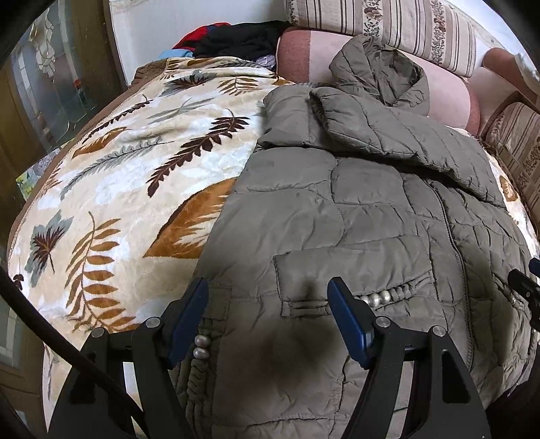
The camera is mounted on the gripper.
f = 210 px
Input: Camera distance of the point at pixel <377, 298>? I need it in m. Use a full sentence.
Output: The point at pixel <377, 298> has a depth from the camera of 0.137 m.
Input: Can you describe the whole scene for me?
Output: A large grey hooded garment is spread out on a bed with a leaf-patterned cover. Pillows and a small pile of dark, red and blue fabric sit at the far end. Black gripper fingers show along the bottom of the view.
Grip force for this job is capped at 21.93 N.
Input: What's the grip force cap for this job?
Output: 21.93 N
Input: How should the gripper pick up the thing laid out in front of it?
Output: Pinch a fabric fold gently, lift slowly, avoid snagging
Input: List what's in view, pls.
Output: Grey hooded garment, leaf-patterned bed cover, pillows, fabric pile, black gripper fingers
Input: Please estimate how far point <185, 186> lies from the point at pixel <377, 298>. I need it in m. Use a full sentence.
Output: The real-world distance between point <185, 186> and the point at pixel <377, 298> is approximately 0.237 m.
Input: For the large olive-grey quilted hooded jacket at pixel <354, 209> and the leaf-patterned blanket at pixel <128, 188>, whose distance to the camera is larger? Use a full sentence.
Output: Ranking the large olive-grey quilted hooded jacket at pixel <354, 209> and the leaf-patterned blanket at pixel <128, 188> by depth, the farther comes out as the leaf-patterned blanket.
